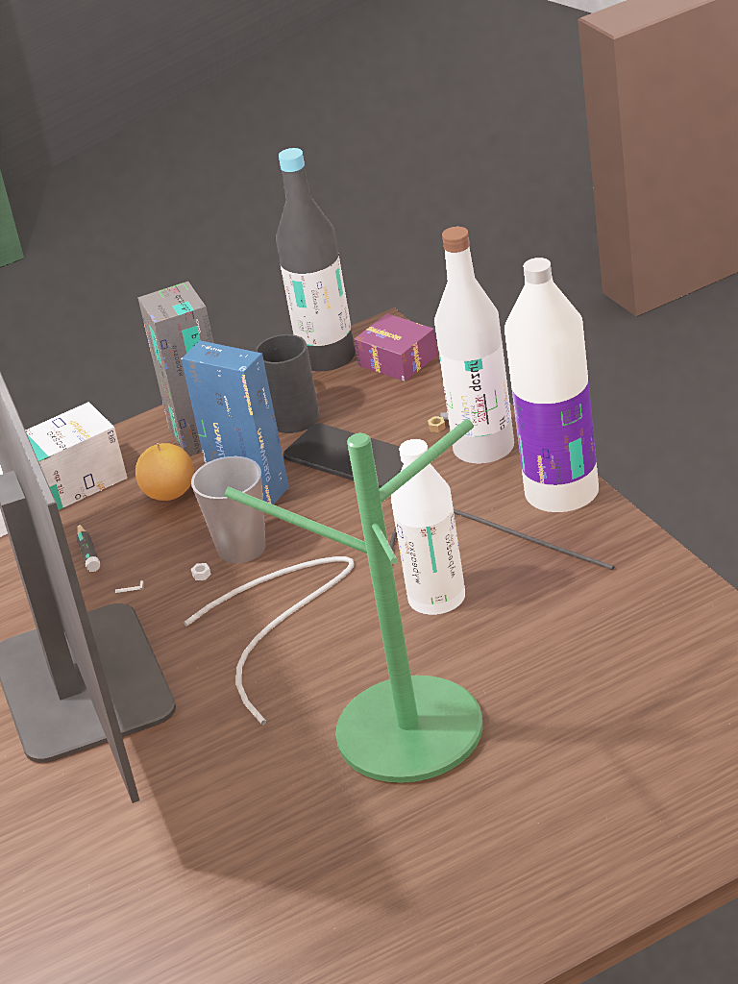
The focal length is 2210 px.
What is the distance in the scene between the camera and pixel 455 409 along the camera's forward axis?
264.9cm

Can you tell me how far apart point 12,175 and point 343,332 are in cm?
262.8

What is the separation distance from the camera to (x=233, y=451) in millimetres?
2648

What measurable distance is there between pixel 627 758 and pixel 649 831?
0.346ft

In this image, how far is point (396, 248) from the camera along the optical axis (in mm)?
4841

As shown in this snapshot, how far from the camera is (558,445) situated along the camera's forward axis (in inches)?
99.48

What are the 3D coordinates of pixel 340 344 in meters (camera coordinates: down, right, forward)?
(-0.192, -0.037, 2.881)

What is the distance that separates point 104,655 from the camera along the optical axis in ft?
8.12

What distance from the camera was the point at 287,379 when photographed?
2.74 metres

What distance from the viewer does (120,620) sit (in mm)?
2522

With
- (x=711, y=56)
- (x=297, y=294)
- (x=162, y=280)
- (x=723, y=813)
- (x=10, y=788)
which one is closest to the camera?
(x=723, y=813)

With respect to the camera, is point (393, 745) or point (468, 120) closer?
point (393, 745)

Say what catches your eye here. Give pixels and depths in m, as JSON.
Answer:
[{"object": "bottle", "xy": [312, 271], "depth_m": 2.806}]

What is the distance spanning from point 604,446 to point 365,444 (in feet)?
6.92

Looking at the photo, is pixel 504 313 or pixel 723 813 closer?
pixel 723 813

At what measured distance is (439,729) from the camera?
2295mm

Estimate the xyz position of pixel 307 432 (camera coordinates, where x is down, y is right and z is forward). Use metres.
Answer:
(-0.074, -0.078, 2.773)

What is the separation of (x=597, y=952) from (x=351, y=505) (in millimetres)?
767
